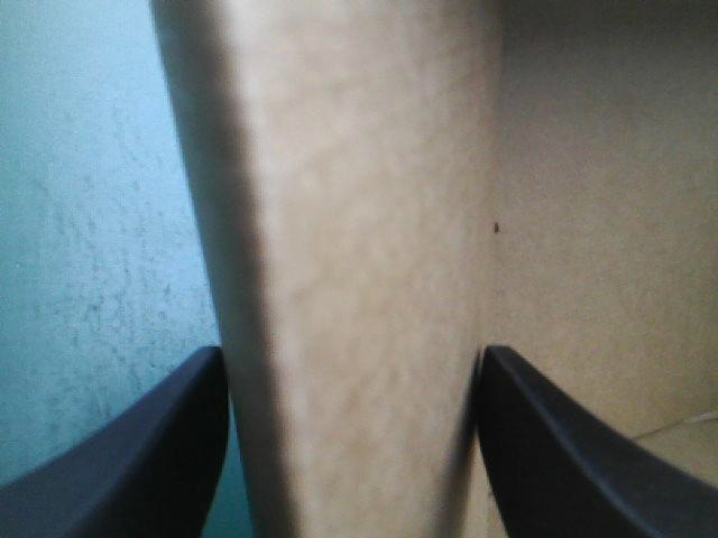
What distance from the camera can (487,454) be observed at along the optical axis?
114 millimetres

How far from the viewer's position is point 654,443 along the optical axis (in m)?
0.21

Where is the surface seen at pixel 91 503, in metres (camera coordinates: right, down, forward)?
(-0.030, 0.030, 0.063)

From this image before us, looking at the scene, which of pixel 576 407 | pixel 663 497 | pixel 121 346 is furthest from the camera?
pixel 121 346

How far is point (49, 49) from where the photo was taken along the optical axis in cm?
37.2

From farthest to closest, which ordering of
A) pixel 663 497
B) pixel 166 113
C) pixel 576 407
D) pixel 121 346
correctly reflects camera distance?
pixel 166 113
pixel 121 346
pixel 576 407
pixel 663 497

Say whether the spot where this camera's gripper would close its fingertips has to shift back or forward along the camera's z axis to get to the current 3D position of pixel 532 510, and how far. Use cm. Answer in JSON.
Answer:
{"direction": "back", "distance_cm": 2.9}

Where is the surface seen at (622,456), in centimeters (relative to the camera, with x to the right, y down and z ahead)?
(3.7, 3.0, 7.7)

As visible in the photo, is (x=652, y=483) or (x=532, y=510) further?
(x=532, y=510)

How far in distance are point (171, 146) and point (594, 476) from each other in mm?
357

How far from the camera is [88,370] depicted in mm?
299

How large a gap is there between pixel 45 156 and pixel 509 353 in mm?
324

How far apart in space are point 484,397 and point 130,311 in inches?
10.13

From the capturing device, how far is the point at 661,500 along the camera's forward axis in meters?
0.07

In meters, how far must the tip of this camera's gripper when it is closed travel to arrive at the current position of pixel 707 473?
0.15

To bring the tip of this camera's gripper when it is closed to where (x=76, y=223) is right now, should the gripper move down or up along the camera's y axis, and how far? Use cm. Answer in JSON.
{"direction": "up", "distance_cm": 4.2}

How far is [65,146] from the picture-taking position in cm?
34.7

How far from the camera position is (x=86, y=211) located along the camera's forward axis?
0.34 metres

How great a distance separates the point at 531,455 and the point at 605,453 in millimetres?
16

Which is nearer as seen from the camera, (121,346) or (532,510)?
(532,510)

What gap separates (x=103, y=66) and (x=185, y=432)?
1.179 ft

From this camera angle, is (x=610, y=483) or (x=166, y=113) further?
(x=166, y=113)

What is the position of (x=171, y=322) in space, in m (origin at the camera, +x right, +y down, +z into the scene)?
(-0.108, 0.048, 0.328)

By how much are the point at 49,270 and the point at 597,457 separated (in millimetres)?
311

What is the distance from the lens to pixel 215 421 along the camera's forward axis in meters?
0.11

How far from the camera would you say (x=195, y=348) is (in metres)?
0.33

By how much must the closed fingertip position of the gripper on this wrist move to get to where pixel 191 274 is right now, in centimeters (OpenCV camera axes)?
(-10.3, -1.1, 22.5)
